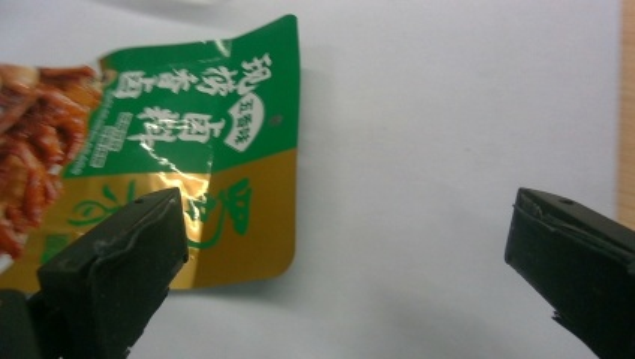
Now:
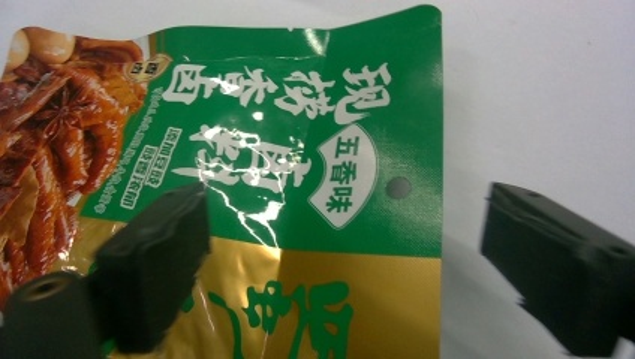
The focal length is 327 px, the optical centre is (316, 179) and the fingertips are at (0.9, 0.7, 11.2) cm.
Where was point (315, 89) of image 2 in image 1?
[224, 77]
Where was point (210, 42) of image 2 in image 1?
[145, 57]
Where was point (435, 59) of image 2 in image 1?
[295, 45]
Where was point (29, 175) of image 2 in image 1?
[16, 162]
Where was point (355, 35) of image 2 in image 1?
[248, 40]
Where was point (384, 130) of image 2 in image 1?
[268, 92]
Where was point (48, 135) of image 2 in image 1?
[27, 134]
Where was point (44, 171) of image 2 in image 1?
[27, 157]
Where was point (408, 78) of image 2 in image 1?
[281, 59]
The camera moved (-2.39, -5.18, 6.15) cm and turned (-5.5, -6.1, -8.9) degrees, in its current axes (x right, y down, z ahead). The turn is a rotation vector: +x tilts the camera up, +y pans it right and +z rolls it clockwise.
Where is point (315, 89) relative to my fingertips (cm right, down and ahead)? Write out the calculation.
Same point in image 1: (224, 77)
Lens distortion: small
With the camera's turn undone = (224, 77) rotated by (5.5, 6.1, 8.9) degrees = (277, 33)
Disparity in y = 33 - 89 = -56 px
Pixels from centre = 33 - 179 = -146 px
Depth = (focal length * move down - pixels from centre * move ahead) / disparity = (327 * (-5.18) - (-146) * 6.15) / (-56) = (-1693.86 - (-897.9)) / (-56) = -795.96 / (-56) = 14.2 cm
Right of the camera = (x - centre x) * depth / focal length = (315 - 316) * 14.2 / 327 = 0.0 cm
Down from the camera = (y - centre y) * depth / focal length = (89 - 179) * 14.2 / 327 = -3.9 cm
Offset = (right, down, depth) - fingertips = (0.0, -3.9, 14.2) - (0.9, 0.7, 11.2) = (-0.9, -4.6, 3.0) cm
Between the fingers? no
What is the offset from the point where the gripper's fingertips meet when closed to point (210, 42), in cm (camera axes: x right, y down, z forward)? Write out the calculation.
Same point in image 1: (145, 57)
Lens distortion: small
With the camera's turn undone = (145, 57) rotated by (5.5, 6.1, 8.9) degrees = (203, 4)
Disparity in y = 4 - 42 = -38 px
Pixels from centre = 4 - 179 = -175 px
Depth = (focal length * move down - pixels from centre * move ahead) / disparity = (327 * (-5.18) - (-175) * 6.15) / (-38) = (-1693.86 - (-1076.25)) / (-38) = -617.61 / (-38) = 16.3 cm
Right of the camera = (x - centre x) * depth / focal length = (210 - 316) * 16.3 / 327 = -5.3 cm
Down from the camera = (y - centre y) * depth / focal length = (42 - 179) * 16.3 / 327 = -6.8 cm
Offset = (right, down, depth) - fingertips = (-5.3, -6.8, 16.3) - (0.9, 0.7, 11.2) = (-6.2, -7.5, 5.1) cm
Between the fingers? no
